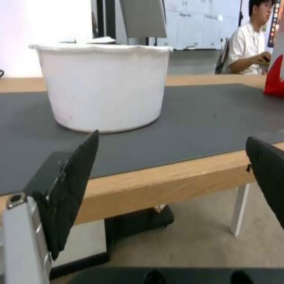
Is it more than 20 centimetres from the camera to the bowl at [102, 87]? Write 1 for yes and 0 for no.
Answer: 1
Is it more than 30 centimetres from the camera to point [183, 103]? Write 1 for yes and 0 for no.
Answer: 1
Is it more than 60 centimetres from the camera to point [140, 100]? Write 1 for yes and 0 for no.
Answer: 0
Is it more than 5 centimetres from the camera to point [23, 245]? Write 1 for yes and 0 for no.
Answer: 1
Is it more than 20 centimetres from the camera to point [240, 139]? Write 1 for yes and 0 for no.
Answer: 1
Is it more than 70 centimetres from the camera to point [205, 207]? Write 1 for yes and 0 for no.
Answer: 1
